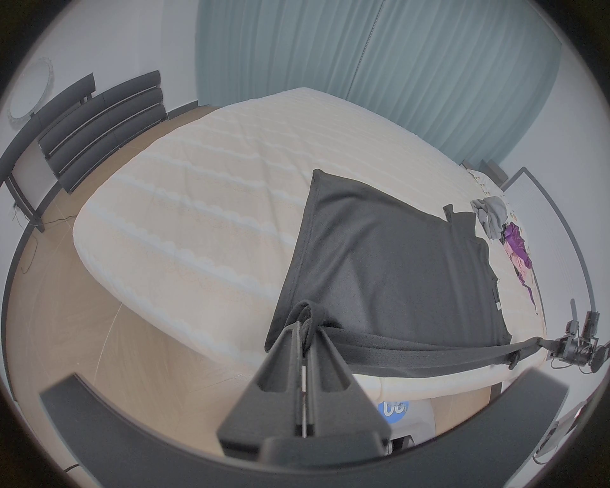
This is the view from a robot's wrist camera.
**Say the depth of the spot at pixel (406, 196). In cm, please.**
36.5 cm, roughly.

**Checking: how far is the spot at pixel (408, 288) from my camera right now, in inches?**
Approximately 8.7 in.

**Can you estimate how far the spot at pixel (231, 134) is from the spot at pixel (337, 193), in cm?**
It comes to 29.9 cm.

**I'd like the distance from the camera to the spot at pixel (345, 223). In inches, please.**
Around 10.0 in.

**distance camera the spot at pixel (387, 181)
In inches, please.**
Roughly 14.8 in from the viewpoint.

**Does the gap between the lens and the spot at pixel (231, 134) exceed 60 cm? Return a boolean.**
False

